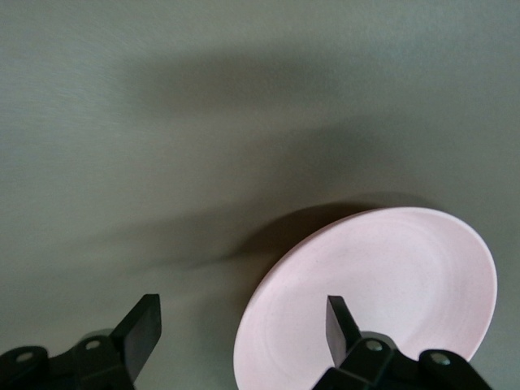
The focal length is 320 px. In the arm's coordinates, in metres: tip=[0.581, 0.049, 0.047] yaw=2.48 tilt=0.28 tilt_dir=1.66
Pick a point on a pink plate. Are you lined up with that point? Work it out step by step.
Pink plate: pixel (382, 285)
Where the gripper would land: (231, 264)
Offset right in the picture: about 0.115 m
Offset up in the picture: about -0.029 m
Picture right, in the arm's axes = (cos(yaw), sin(yaw)) = (cos(2.48), sin(2.48)) = (-0.789, 0.614)
Picture up, in the arm's axes = (-sin(yaw), cos(yaw)) = (-0.614, -0.789)
Move = offset right * picture right + offset up * picture up = 0.115 * (-0.789, 0.614) + (-0.029) * (-0.614, -0.789) = (-0.073, 0.093) m
Target = tip + move = (0.581, 0.049) + (-0.073, 0.093) = (0.508, 0.142) m
Distance to move = sqrt((-0.073)^2 + 0.093^2) = 0.118 m
Lined up (within 0.02 m)? 0.118 >= 0.02, so no
